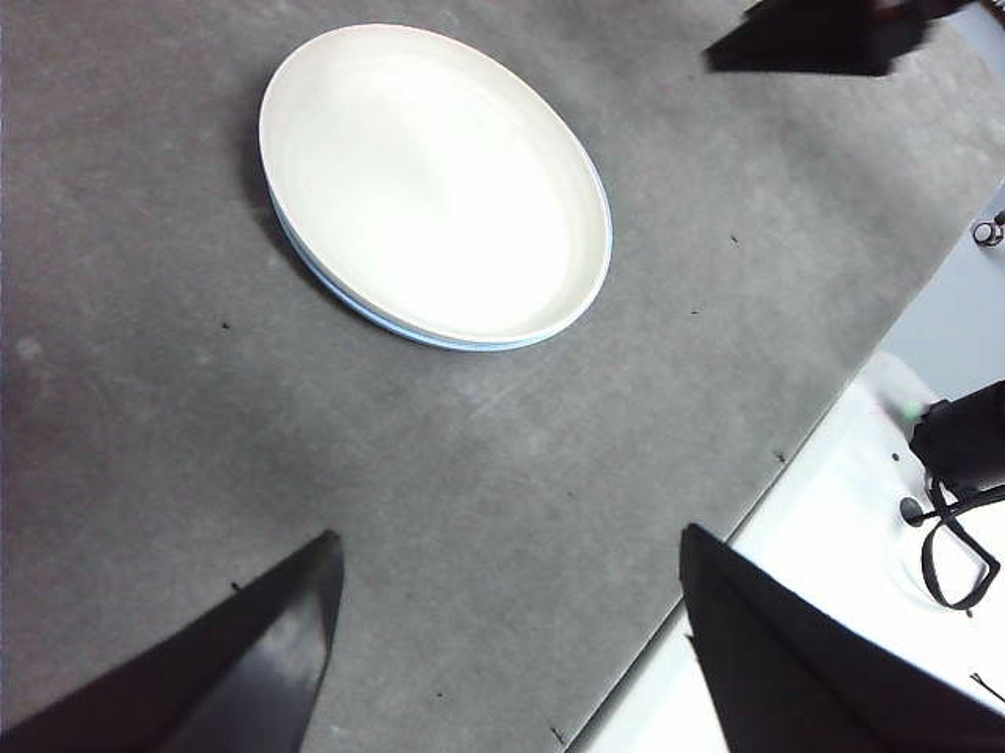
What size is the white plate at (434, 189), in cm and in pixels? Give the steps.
True size ≈ 20.9 cm
Edge pixels: (294, 52), (567, 325)
Size in pixels = √((567 − 294)² + (325 − 52)²) = 386 px
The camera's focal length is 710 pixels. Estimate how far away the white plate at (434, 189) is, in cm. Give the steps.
Distance from the camera = focal length × true size / size in pixels = 710 × 20.9 / 386 = 38.4 cm
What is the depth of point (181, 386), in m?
0.323
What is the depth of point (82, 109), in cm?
35.7
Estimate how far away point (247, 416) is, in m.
0.330
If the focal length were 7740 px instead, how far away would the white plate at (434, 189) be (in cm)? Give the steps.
Distance from the camera = focal length × true size / size in pixels = 7740 × 20.9 / 386 = 419.1 cm
